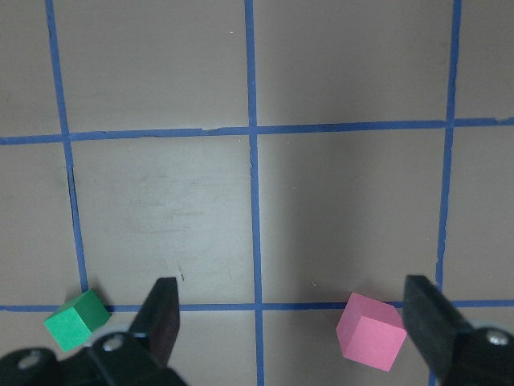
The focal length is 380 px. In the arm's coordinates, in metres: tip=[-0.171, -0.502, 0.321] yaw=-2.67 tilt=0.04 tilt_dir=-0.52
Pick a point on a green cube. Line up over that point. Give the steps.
Green cube: pixel (83, 314)
Going straight down, the gripper lands at: (283, 178)
Offset right in the picture ~ -0.257 m
Offset up in the picture ~ -0.164 m
Picture right, in the arm's axes = (cos(yaw), sin(yaw)) = (cos(-2.67), sin(-2.67)) = (-0.891, -0.454)
Picture up, in the arm's axes = (-sin(yaw), cos(yaw)) = (0.454, -0.891)
Move = offset right * picture right + offset up * picture up = -0.257 * (-0.891, -0.454) + (-0.164) * (0.454, -0.891) = (0.155, 0.263) m
New position = tip + move = (-0.171, -0.502) + (0.155, 0.263) = (-0.016, -0.239) m
Distance to move = sqrt(0.155**2 + 0.263**2) = 0.305 m
Lined up before the move (within 0.02 m)? 0.305 >= 0.02, so no
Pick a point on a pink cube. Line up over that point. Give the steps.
Pink cube: pixel (372, 334)
Going straight down, the gripper lands at: (283, 178)
Offset right in the picture ~ 0.102 m
Offset up in the picture ~ -0.179 m
Picture right, in the arm's axes = (cos(yaw), sin(yaw)) = (cos(-2.67), sin(-2.67)) = (-0.891, -0.454)
Picture up, in the arm's axes = (-sin(yaw), cos(yaw)) = (0.454, -0.891)
Move = offset right * picture right + offset up * picture up = 0.102 * (-0.891, -0.454) + (-0.179) * (0.454, -0.891) = (-0.172, 0.113) m
New position = tip + move = (-0.171, -0.502) + (-0.172, 0.113) = (-0.343, -0.389) m
Distance to move = sqrt((-0.172)**2 + 0.113**2) = 0.206 m
Lined up before the move (within 0.02 m)? 0.206 >= 0.02, so no
